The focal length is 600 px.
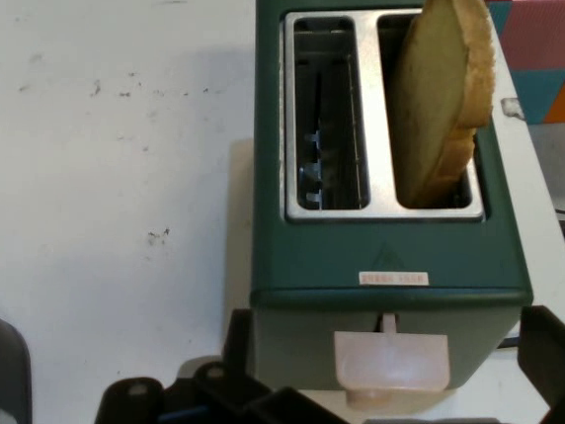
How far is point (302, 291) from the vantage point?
266 mm

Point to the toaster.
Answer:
(383, 261)

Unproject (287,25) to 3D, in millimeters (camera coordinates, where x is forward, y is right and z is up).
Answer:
(356, 3, 110)

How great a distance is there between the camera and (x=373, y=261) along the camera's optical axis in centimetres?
27.1

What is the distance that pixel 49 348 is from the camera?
42.4 cm

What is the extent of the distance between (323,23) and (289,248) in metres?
0.155

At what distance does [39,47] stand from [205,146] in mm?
204

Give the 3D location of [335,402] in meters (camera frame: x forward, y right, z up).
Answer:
(0.390, 0.034, -0.125)

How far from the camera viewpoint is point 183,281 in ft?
1.469

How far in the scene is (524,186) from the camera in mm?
483

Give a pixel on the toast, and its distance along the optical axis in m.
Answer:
(438,93), 0.301 m

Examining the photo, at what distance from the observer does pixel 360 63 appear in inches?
13.39

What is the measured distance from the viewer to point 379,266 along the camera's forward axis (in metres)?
0.270

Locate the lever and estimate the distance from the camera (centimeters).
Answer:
[392, 361], 26.7 centimeters

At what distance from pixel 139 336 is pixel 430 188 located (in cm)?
23.7

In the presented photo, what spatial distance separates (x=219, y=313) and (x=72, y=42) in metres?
0.316

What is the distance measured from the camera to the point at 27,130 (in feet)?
1.716

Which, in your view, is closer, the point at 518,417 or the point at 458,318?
the point at 458,318

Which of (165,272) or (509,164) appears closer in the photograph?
(165,272)

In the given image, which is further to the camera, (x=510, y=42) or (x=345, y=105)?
(x=510, y=42)
